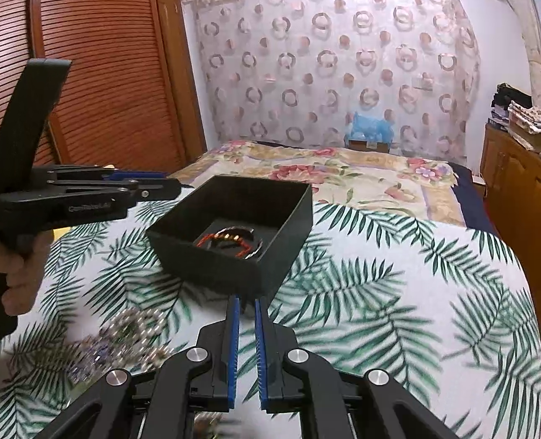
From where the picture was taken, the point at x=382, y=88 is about 65.0 inches away.
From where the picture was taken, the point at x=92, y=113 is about 32.4 inches away.
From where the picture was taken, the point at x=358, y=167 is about 46.8 inches away.
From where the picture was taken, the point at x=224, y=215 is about 13.1 inches away.
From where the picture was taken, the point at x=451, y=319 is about 6.7 inches away.
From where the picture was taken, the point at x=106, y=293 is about 9.4 inches away.
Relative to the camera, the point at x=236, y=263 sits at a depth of 7.5 inches.
